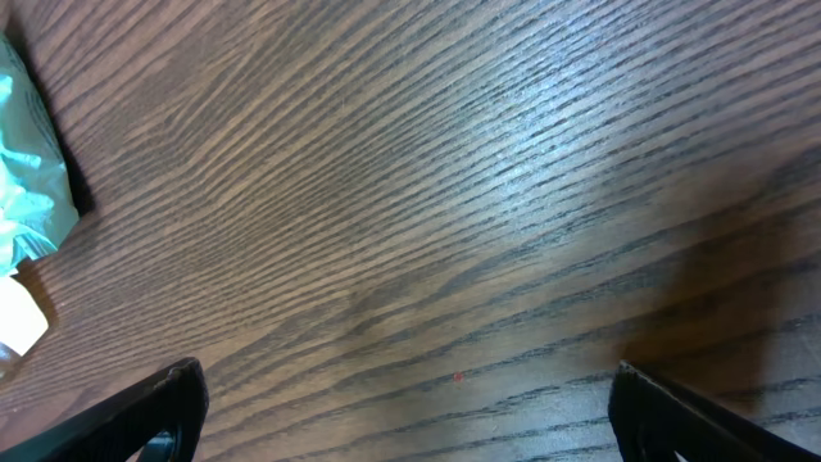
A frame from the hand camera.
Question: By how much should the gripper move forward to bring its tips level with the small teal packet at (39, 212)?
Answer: 9.2 centimetres forward.

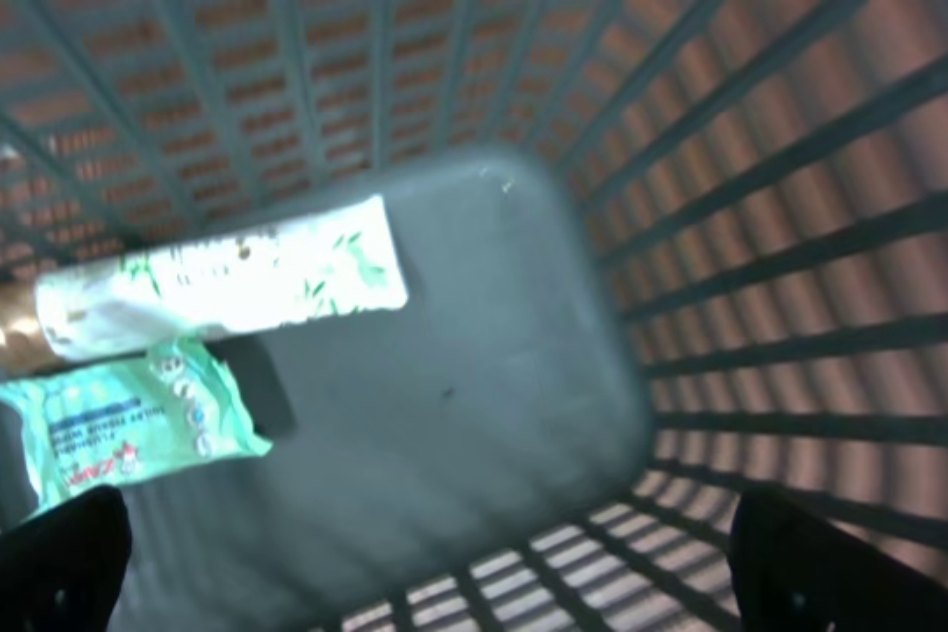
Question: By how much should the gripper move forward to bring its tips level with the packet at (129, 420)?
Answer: 16.8 centimetres forward.

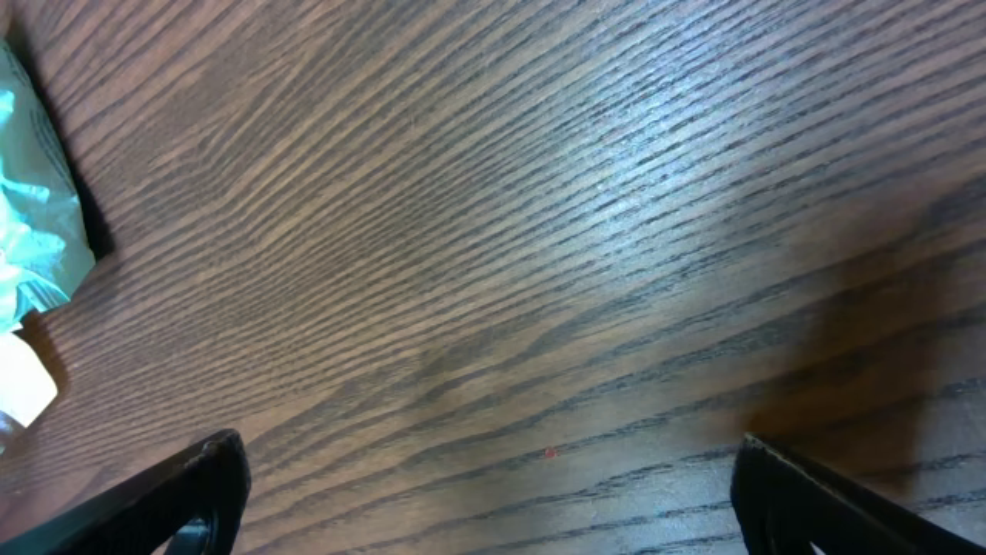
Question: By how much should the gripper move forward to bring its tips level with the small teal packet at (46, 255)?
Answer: 9.2 centimetres forward.

